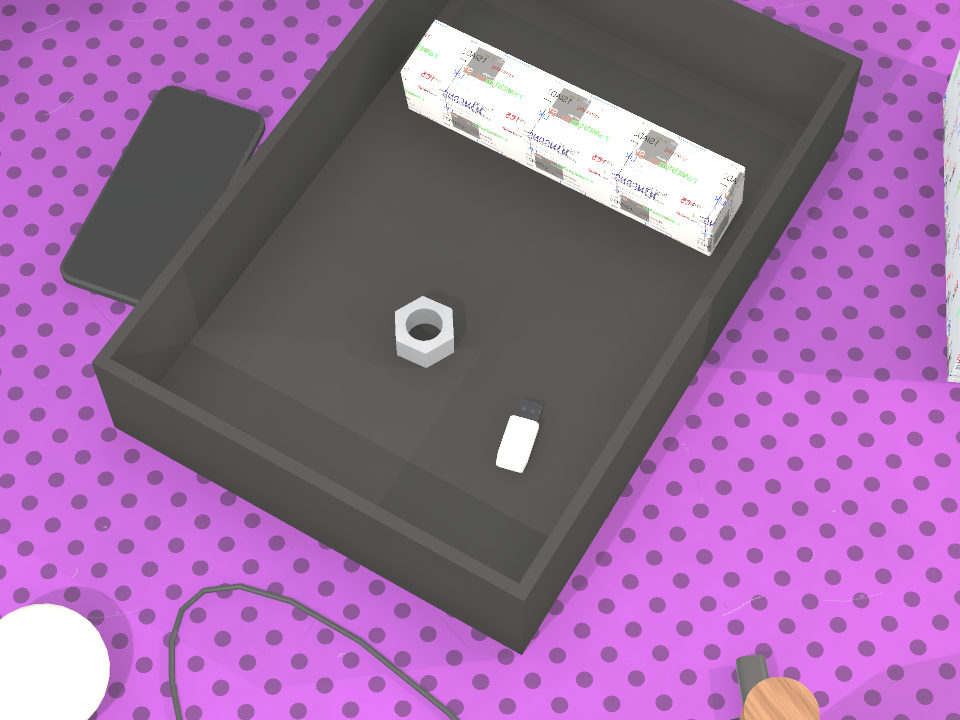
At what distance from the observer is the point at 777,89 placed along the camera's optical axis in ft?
3.962

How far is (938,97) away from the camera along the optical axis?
1234 mm

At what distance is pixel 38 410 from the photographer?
113.5 cm

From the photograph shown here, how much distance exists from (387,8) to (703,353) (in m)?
0.271

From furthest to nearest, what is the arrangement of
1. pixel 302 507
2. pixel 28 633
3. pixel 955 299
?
pixel 955 299
pixel 302 507
pixel 28 633

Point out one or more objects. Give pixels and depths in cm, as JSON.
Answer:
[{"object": "nut", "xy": [424, 315], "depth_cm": 114.9}, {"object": "ball", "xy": [50, 664], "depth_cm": 99.7}]

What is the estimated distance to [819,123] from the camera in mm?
1134

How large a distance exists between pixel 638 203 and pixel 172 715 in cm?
38.6

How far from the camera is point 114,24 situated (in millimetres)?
1263

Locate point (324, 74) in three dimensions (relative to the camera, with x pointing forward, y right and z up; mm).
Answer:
(1151, -87, 160)

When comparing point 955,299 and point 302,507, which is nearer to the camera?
point 302,507

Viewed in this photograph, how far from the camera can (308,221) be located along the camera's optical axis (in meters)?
1.190

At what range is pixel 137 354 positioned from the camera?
1.094 meters

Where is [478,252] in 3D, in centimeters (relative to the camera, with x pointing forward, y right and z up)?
(117.9, -0.1, 6.2)

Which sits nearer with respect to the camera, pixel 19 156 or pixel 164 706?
pixel 164 706

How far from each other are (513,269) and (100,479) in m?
0.261

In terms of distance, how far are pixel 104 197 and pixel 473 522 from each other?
0.297m

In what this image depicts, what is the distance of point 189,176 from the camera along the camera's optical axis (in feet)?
3.934
